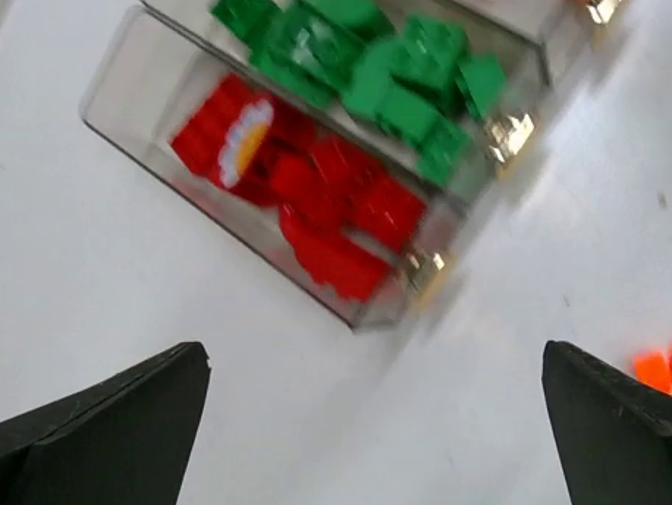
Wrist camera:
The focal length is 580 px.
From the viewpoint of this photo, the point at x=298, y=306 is 37 centimeters away.
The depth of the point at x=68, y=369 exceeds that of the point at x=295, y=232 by 13 centimeters.
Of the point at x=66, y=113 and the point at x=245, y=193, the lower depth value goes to the point at x=245, y=193.
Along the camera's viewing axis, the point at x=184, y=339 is 40 centimeters out.
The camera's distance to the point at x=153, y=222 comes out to 42 centimeters.
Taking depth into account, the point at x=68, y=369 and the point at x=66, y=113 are 19 centimeters apart.
